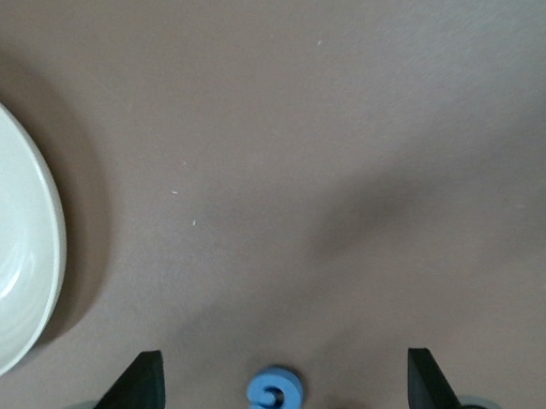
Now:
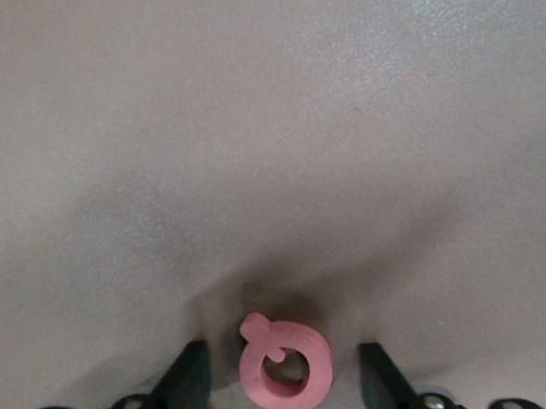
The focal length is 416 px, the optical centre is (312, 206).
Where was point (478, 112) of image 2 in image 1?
[465, 299]
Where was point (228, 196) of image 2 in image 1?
[316, 346]
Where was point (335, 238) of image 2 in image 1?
[382, 370]
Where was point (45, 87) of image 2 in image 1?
[208, 286]
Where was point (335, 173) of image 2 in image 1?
[380, 334]
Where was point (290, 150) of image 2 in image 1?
[353, 321]
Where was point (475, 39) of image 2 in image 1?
[461, 258]
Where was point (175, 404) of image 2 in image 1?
on the gripper
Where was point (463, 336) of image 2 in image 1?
out of view
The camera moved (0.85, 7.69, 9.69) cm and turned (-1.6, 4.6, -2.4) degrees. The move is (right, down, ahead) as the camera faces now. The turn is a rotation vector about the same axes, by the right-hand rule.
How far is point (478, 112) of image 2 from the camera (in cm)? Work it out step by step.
Same point in image 1: (465, 299)
Lens distortion: small
Corrected for the turn = (465, 299) rotated by (1.6, -4.6, 2.4) degrees = (424, 290)
Disparity in y = 290 - 112 = 178 px
Pixels from centre = 290 - 206 = 84 px
Depth = (focal length * move down - pixels from centre * move ahead) / disparity = (416 * 7.69 - 84 * 9.69) / 178 = (3199.04 - 813.96) / 178 = 2385.08 / 178 = 13.4 cm
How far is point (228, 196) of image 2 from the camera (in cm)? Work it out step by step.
Same point in image 1: (316, 346)
Lens distortion: small
Corrected for the turn = (316, 346) rotated by (1.6, -4.6, 2.4) degrees = (277, 333)
Disparity in y = 333 - 196 = 137 px
Pixels from centre = 333 - 206 = 127 px
Depth = (focal length * move down - pixels from centre * move ahead) / disparity = (416 * 7.69 - 127 * 9.69) / 137 = (3199.04 - 1230.63) / 137 = 1968.41 / 137 = 14.4 cm
